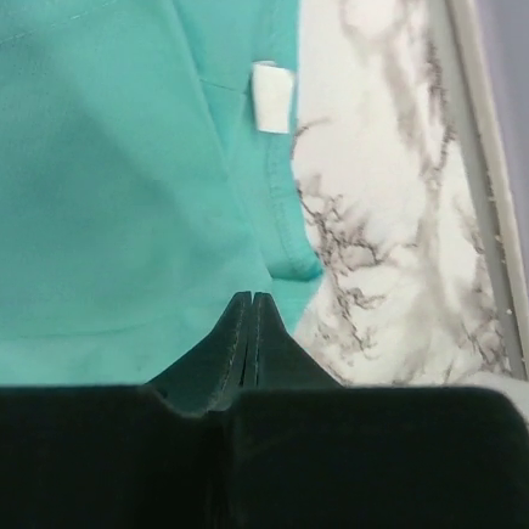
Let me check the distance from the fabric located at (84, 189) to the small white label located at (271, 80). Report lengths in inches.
3.3in

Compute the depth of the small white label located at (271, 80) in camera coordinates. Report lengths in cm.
18.9cm

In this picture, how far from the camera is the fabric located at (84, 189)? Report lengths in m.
0.174m

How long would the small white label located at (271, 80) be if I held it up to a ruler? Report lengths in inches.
1.0in

